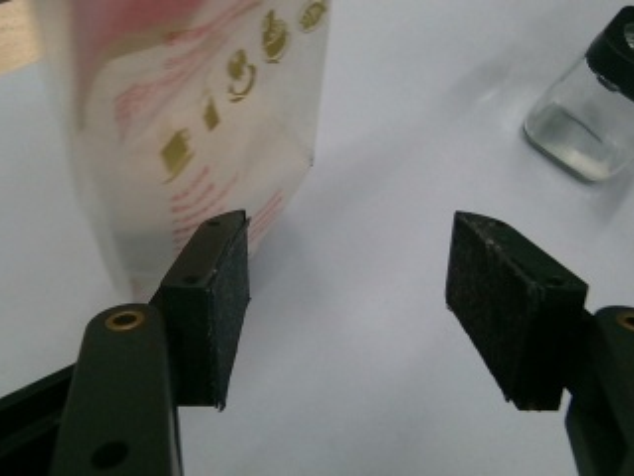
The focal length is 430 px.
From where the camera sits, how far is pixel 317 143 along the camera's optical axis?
27.1cm

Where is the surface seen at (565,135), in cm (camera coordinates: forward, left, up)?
(29.7, -17.0, 7.0)

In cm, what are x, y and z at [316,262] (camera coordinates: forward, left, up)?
(23.1, 0.1, -1.3)

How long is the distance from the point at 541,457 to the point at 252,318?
0.157m

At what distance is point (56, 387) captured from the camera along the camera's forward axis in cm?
6.8

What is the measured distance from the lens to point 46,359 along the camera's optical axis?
6.98 inches

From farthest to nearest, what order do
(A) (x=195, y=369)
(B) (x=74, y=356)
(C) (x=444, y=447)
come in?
(C) (x=444, y=447), (B) (x=74, y=356), (A) (x=195, y=369)

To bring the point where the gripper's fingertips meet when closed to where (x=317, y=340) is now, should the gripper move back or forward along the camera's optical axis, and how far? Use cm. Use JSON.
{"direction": "forward", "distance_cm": 9.9}

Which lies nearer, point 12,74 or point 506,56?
point 12,74

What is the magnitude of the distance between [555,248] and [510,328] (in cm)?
23.1

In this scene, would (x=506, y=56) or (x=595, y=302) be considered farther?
(x=506, y=56)

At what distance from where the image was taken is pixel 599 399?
0.223ft

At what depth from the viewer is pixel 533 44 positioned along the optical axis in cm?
38.9

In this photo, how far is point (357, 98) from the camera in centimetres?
30.0

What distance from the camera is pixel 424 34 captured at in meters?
0.357

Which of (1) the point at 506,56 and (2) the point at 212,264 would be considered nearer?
(2) the point at 212,264

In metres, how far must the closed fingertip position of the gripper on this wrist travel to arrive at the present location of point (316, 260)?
0.120

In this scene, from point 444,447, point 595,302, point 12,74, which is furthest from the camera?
point 595,302

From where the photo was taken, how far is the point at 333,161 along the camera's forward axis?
0.877ft

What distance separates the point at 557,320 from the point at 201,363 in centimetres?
6.2

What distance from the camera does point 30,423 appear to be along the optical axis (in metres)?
0.065

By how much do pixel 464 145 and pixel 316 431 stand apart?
0.216 meters

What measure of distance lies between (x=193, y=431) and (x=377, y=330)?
0.326ft

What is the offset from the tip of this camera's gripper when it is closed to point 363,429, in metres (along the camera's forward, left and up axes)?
(0.084, -0.014, -0.085)

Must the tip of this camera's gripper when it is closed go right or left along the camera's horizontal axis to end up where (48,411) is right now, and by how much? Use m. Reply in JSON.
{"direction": "left", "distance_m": 0.050}

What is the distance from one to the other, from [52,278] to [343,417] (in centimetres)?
14.8

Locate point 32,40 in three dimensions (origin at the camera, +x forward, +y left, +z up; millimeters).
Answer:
(277, 188, 130)
